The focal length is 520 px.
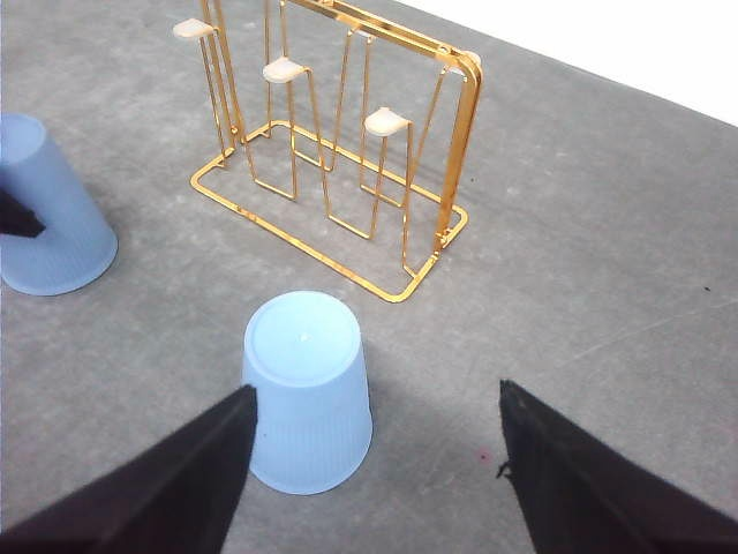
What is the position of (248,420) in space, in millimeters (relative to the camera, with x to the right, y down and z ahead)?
(-29, 32, 114)

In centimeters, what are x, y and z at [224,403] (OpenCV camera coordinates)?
(-3.3, 2.8, 11.3)

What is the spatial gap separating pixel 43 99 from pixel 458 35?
0.497 meters

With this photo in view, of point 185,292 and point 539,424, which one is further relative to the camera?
point 185,292

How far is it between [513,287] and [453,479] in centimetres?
16.6

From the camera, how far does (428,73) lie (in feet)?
2.057

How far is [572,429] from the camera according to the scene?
10.1 cm

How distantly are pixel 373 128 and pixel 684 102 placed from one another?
0.498m

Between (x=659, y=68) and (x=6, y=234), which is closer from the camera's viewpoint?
(x=6, y=234)

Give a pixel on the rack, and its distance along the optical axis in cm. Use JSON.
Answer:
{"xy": [336, 162], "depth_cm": 50.9}

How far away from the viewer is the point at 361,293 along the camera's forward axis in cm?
40.8

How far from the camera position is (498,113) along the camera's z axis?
58.4 cm

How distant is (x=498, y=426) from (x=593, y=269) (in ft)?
0.578

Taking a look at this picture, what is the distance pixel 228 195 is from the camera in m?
0.467

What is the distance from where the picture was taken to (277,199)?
0.469 metres

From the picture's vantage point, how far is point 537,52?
683 mm

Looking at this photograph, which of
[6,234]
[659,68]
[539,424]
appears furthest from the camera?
[659,68]

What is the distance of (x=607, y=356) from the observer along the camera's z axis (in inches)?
15.34
